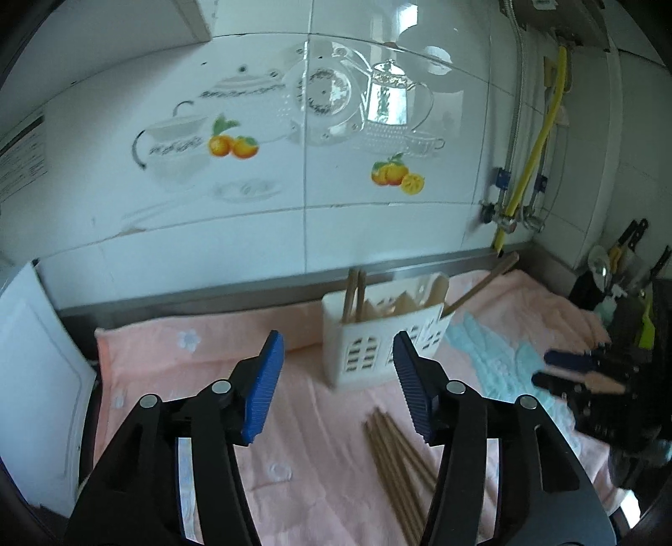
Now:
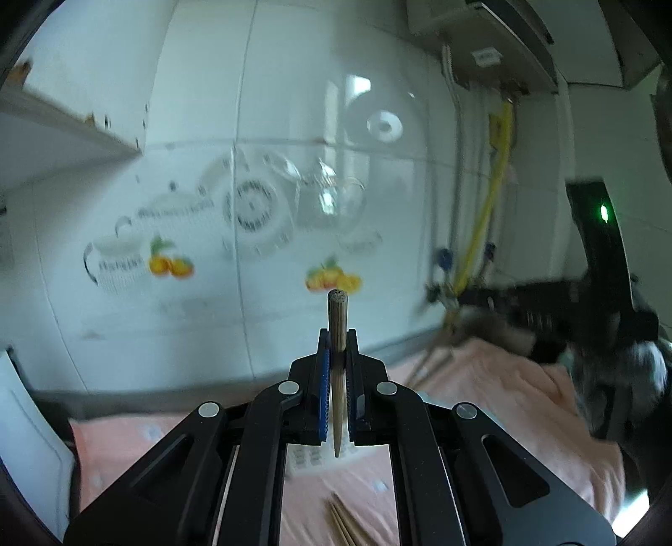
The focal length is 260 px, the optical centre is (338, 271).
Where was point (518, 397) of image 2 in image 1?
[556, 336]
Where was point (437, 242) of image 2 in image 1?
[494, 163]
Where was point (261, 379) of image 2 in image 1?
[313, 276]
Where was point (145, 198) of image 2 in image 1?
[211, 79]
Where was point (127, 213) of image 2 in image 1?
[188, 97]
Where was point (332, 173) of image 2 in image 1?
[403, 74]
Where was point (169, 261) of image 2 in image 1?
[231, 140]
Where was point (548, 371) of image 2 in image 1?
[587, 316]
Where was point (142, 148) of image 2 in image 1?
[211, 34]
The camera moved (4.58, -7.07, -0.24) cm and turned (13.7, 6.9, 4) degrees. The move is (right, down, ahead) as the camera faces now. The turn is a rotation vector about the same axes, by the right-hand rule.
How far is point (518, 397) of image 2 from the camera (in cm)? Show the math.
Same point in image 1: (556, 336)
Lens distortion: too large to triangulate
Depth ≈ 42.9 cm
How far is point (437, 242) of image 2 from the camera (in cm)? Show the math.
Same point in image 1: (494, 163)
Lens distortion: too large to triangulate
Depth ≈ 49.4 cm
